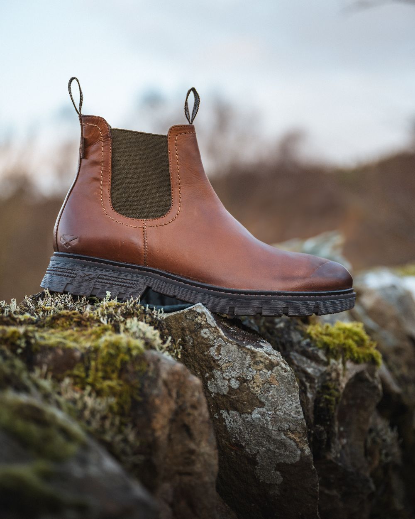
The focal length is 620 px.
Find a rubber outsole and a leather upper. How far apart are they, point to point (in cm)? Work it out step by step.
Rubber outsole: at (180, 288), depth ≈ 60.2 cm
Leather upper: at (182, 227), depth ≈ 60.4 cm
Gap across the image ≈ 5.9 cm
Depth gap = 60.4 - 60.2 = 0.2 cm
Straight-line distance = sqrt(gap across the image^2 + depth gap^2) = sqrt(5.9^2 + 0.2^2) = 5.9 cm
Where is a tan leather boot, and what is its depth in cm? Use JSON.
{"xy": [174, 233], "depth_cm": 60.2}
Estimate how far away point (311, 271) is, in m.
0.617
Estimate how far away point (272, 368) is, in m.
0.537
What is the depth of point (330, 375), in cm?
63.6
